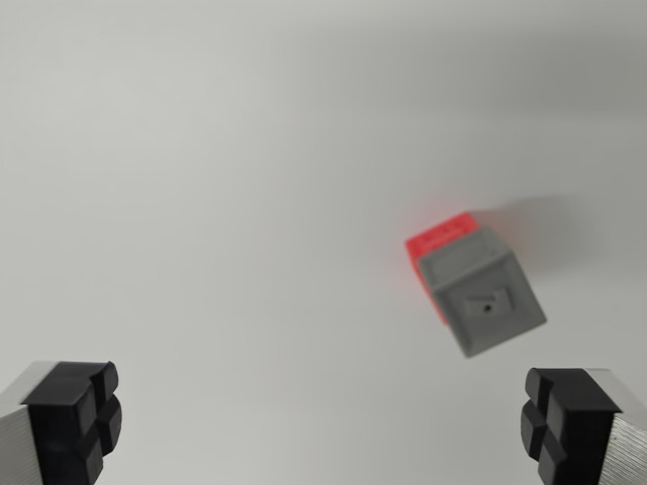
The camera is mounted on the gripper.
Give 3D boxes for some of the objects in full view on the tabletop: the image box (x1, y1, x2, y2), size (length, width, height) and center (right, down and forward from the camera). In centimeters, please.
gray and red box: [406, 213, 546, 357], [5.7, 5.1, 11.1], [10.0, 2.0, 35.8] cm

